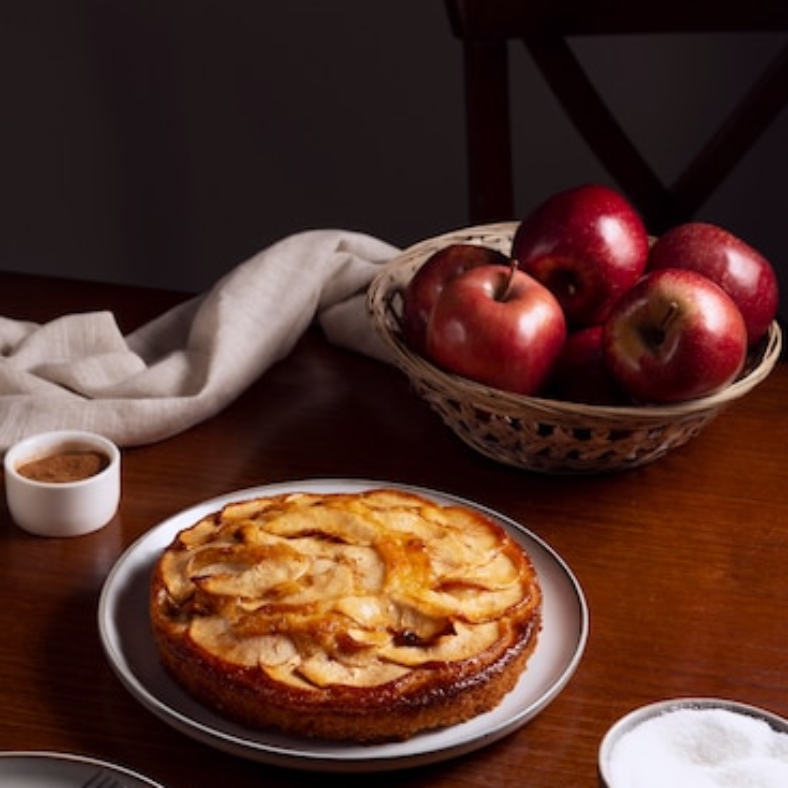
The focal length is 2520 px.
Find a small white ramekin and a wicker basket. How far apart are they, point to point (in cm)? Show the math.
Small white ramekin: at (63, 494), depth ≈ 151.3 cm
Wicker basket: at (535, 415), depth ≈ 154.9 cm
Gap in the image plane ≈ 29.0 cm
Depth gap = 154.9 − 151.3 = 3.6 cm
Straight-line distance = √(gap in the image plane² + depth gap²) = √(29.0² + 3.6²) = 29.2 cm
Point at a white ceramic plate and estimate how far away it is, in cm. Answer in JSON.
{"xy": [305, 750], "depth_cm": 130.5}
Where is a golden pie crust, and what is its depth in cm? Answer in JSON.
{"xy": [344, 615], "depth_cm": 135.5}
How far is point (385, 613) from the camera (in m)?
1.366
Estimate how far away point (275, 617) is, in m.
1.351
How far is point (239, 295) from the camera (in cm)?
178.2
